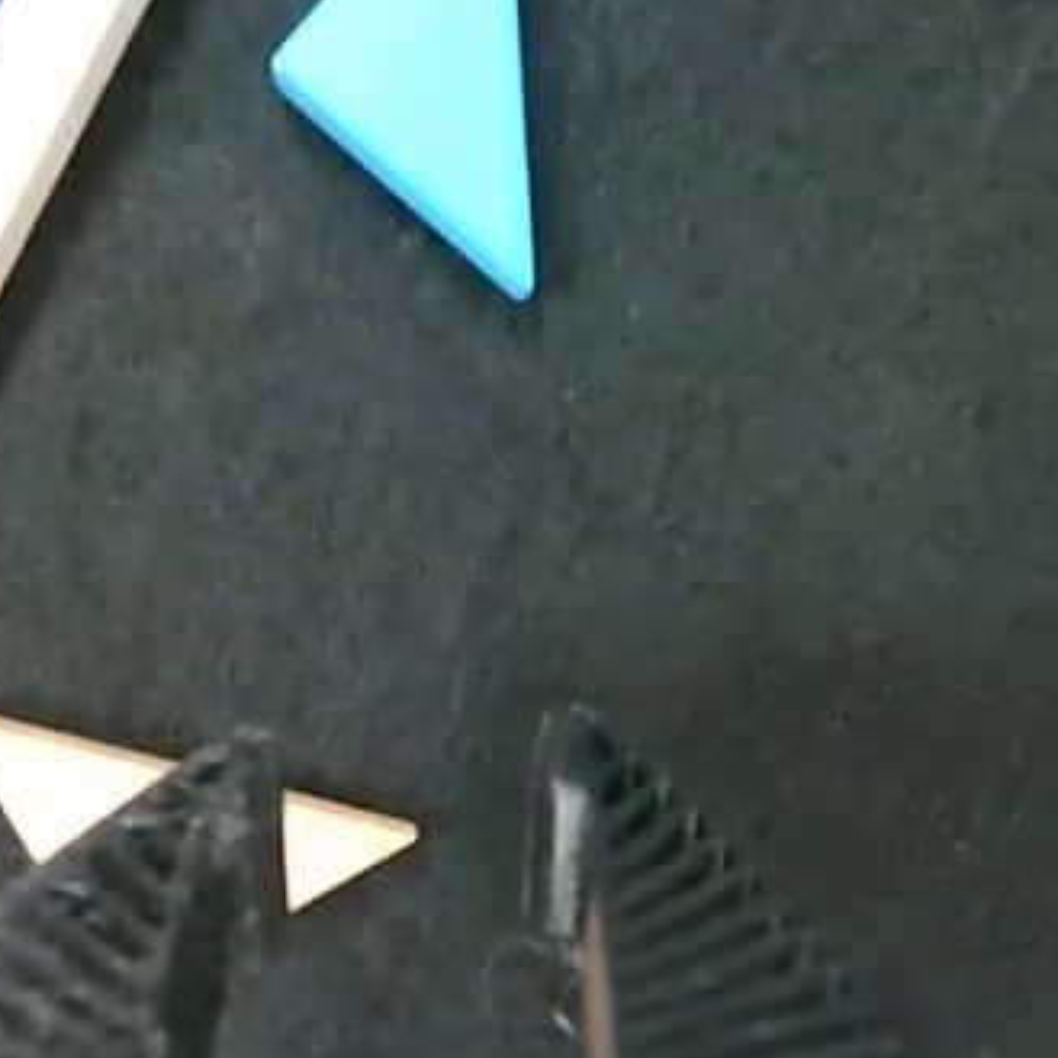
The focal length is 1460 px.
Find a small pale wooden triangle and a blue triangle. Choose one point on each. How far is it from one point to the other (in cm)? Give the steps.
Small pale wooden triangle: pixel (53, 783), depth ≈ 15.1 cm
Blue triangle: pixel (403, 62), depth ≈ 14.3 cm
Difference in the image plane ≈ 8.0 cm
Depth difference = 15.1 − 14.3 = 0.8 cm
Total distance = √(difference in the image plane² + depth difference²) = √(8.0² + 0.8²) = 8.0 cm
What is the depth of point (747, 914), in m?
0.108
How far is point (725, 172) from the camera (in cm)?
15.3
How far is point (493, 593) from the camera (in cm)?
15.5
